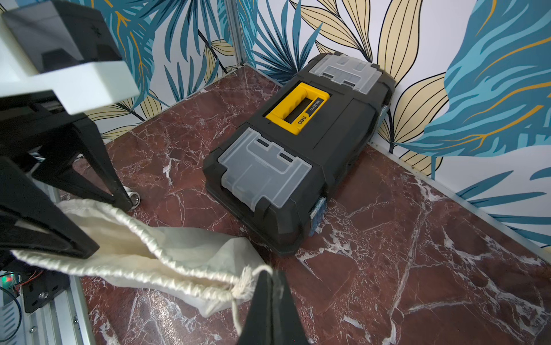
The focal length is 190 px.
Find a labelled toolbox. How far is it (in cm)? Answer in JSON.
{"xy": [276, 170], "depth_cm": 29.5}
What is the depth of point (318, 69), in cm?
42.2
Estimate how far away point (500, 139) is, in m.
0.36
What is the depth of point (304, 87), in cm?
39.7
